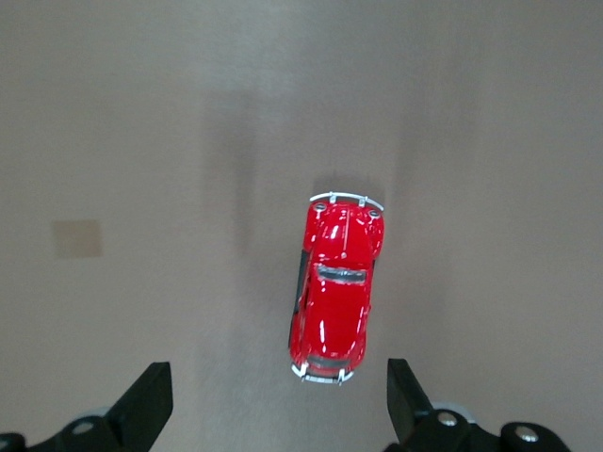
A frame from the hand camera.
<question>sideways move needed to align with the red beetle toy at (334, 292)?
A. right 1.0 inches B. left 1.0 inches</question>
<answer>A.</answer>
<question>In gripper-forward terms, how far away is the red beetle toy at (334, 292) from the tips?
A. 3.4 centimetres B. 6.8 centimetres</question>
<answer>A.</answer>
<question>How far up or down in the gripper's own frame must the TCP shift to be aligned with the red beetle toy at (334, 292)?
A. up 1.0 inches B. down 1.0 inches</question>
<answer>A.</answer>
